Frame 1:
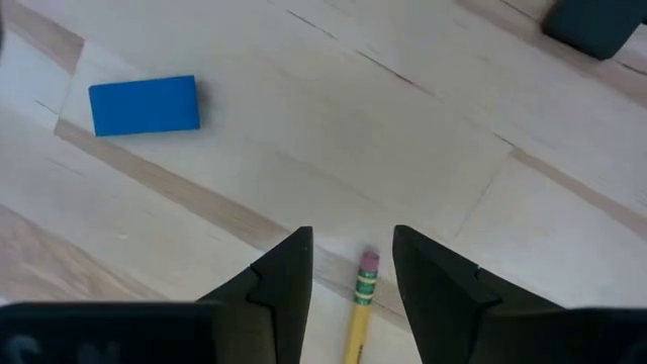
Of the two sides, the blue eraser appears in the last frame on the left.
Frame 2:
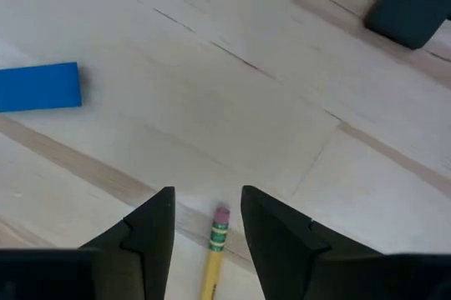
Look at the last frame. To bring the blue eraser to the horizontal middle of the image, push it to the right.
